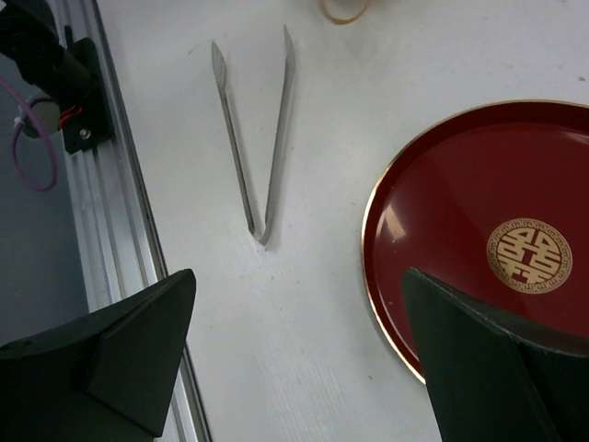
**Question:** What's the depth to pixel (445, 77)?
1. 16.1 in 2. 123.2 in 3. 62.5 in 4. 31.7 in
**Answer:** 1

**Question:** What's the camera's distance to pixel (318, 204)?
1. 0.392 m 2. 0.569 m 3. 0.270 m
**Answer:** 1

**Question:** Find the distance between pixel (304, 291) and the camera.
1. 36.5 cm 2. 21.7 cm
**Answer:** 1

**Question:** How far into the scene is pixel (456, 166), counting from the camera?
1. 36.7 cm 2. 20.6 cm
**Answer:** 1

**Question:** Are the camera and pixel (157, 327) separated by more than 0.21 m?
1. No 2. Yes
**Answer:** 1

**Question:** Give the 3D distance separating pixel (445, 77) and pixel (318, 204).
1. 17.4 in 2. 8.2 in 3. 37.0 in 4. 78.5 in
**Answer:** 2

